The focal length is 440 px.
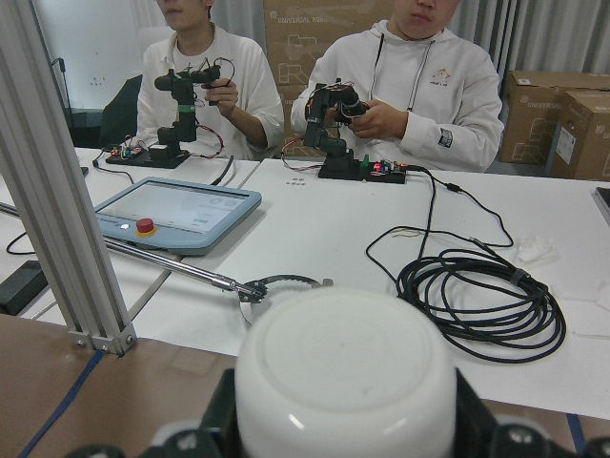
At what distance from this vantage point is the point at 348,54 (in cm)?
129.5

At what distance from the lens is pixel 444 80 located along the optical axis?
3.931 ft

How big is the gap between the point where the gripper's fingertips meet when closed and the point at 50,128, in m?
0.324

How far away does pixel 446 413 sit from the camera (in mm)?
112

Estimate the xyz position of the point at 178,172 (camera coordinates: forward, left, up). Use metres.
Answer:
(1.072, 0.310, 0.137)

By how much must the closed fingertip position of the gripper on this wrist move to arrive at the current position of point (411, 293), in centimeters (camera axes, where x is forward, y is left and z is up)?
(49.5, -14.2, -3.7)

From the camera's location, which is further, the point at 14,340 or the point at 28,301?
the point at 28,301

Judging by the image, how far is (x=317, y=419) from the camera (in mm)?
103

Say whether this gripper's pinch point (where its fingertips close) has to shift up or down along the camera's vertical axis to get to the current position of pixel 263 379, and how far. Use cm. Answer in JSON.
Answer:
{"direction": "up", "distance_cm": 1.9}

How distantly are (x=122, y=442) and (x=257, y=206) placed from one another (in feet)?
1.798

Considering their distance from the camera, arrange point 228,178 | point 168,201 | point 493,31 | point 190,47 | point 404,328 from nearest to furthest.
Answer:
point 404,328
point 168,201
point 228,178
point 190,47
point 493,31

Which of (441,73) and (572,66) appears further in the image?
(572,66)

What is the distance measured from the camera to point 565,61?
280.6cm

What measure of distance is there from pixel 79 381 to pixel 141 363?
62 millimetres

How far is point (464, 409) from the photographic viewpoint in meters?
0.125

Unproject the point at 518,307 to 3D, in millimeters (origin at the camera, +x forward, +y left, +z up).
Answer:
(630, -300, -112)

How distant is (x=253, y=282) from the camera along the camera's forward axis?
67.8 centimetres

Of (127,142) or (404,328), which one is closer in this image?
(404,328)

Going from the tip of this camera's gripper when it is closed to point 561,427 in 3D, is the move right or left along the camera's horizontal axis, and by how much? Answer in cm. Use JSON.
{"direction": "right", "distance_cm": 21.8}

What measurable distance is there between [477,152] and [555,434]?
891 mm

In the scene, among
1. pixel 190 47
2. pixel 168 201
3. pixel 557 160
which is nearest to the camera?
pixel 168 201

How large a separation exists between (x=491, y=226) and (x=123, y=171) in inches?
33.35

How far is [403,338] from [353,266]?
61.5 centimetres

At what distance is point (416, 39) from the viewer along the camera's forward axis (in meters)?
1.231

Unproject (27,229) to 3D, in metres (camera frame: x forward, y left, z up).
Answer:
(0.414, 0.262, 0.000)

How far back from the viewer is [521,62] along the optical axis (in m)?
2.856

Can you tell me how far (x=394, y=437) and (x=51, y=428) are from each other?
43.1 cm
